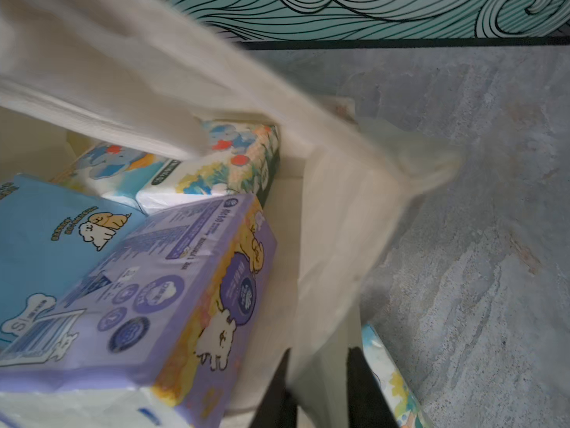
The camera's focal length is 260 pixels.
### Based on the hand-eye camera, up or down to aim at the blue cartoon pack at (26, 237)?
Up, as the camera sees it.

### how far is the blue cartoon pack at (26, 237) in front of gripper along the direction its pointing
Around 5.9 cm to go.

### Do we move right or left to line up with the blue cartoon pack at (26, 237)?
Left, judging by the image.

